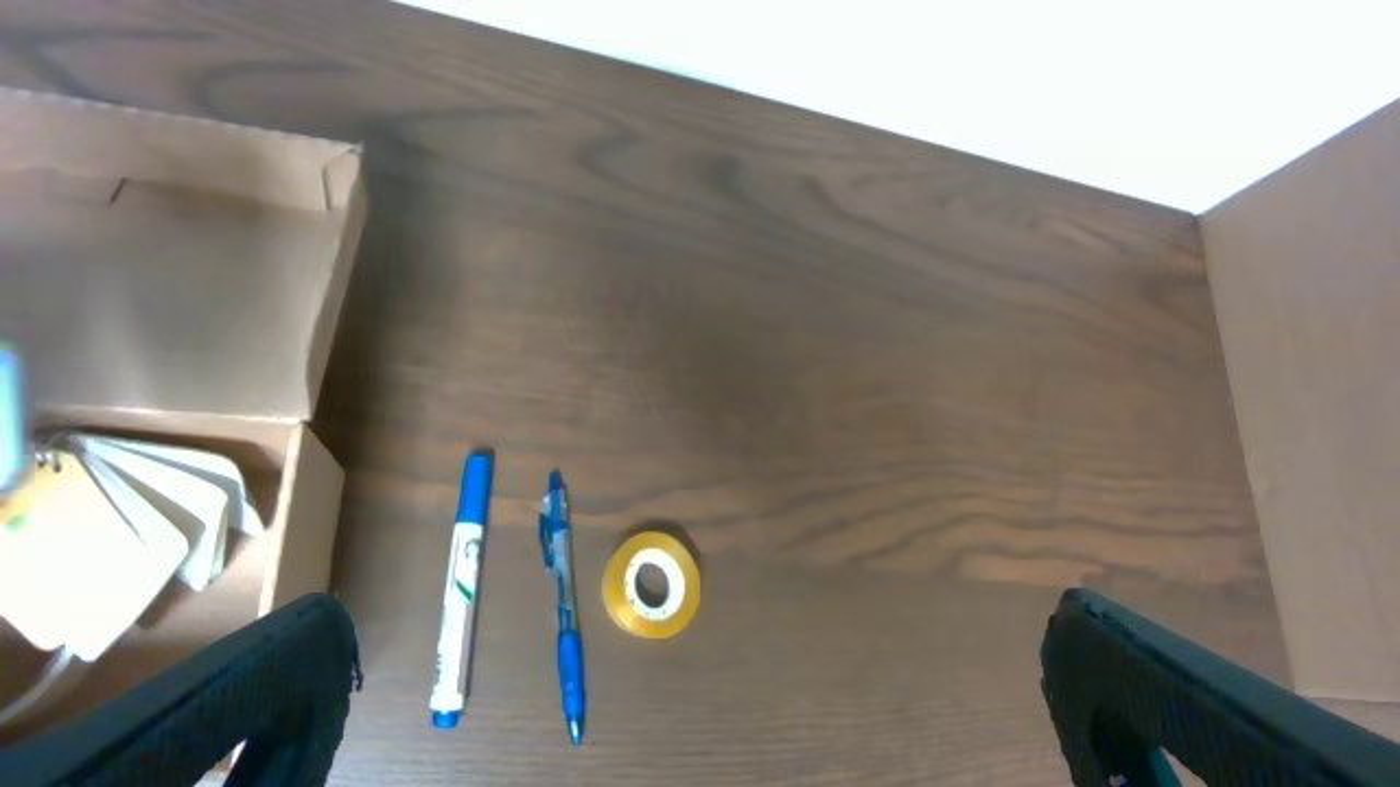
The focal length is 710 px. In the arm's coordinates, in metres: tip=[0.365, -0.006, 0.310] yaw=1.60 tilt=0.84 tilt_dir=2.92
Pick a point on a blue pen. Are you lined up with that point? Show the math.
Blue pen: at (561, 606)
Spot straight below the gripper: (538, 665)
Error right in the picture ≈ 0.009 m
Error up in the picture ≈ 0.031 m
Picture right, in the arm's axes = (cos(yaw), sin(yaw)) = (cos(1.60), sin(1.60)) = (-0.029, 1.000)
Picture up, in the arm's axes = (-sin(yaw), cos(yaw)) = (-1.000, -0.029)
Move = error right × picture right + error up × picture up = 0.009 × (-0.029, 1.000) + 0.031 × (-1.000, -0.029) = (-0.031, 0.008) m
Target = tip + move = (0.365, -0.006) + (-0.031, 0.008) = (0.334, 0.002) m
Distance to move = √((-0.031)² + 0.008²) = 0.032 m
Lined up (within 0.02 m)? 0.032 ≥ 0.02, so no
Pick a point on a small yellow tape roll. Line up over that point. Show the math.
Small yellow tape roll: at (652, 586)
Spot straight below the gripper: (538, 665)
Error right in the picture ≈ 0.060 m
Error up in the picture ≈ 0.043 m
Picture right, in the arm's axes = (cos(yaw), sin(yaw)) = (cos(1.60), sin(1.60)) = (-0.029, 1.000)
Picture up, in the arm's axes = (-sin(yaw), cos(yaw)) = (-1.000, -0.029)
Move = error right × picture right + error up × picture up = 0.060 × (-0.029, 1.000) + 0.043 × (-1.000, -0.029) = (-0.045, 0.059) m
Target = tip + move = (0.365, -0.006) + (-0.045, 0.059) = (0.320, 0.053) m
Distance to move = √((-0.045)² + 0.059²) = 0.074 m
Lined up before moving (within 0.02 m)? 0.074 ≥ 0.02, so no
